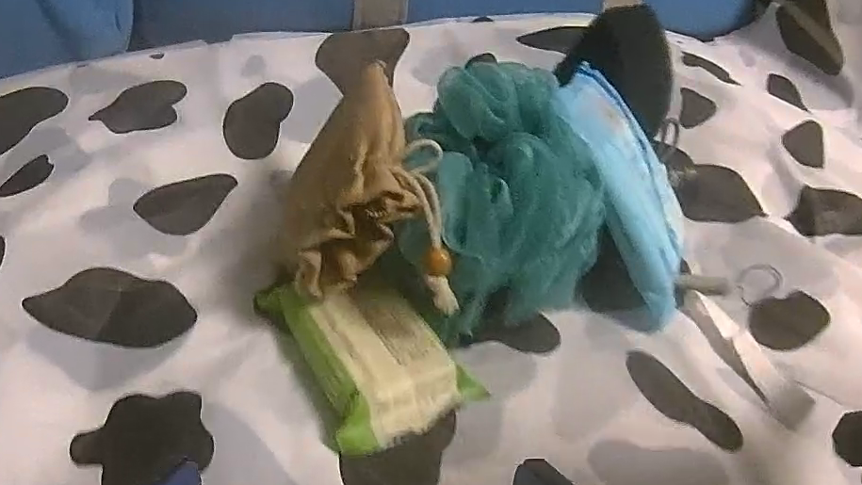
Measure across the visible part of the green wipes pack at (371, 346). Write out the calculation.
Actual size ~ 5.8 cm
Opposite edges: (307, 382), (424, 318)
Size in pixels = sqrt((424 - 307)**2 + (382 - 318)**2) = 133 px
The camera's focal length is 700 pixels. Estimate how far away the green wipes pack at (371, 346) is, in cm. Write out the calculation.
Depth = focal length * actual size / size in pixels = 700 * 5.8 / 133 = 30.5 cm
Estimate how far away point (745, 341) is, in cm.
32.2
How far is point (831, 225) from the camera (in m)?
0.387
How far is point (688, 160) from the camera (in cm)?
38.3
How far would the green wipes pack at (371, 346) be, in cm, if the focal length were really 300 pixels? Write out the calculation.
Depth = focal length * actual size / size in pixels = 300 * 5.8 / 133 = 13.1 cm
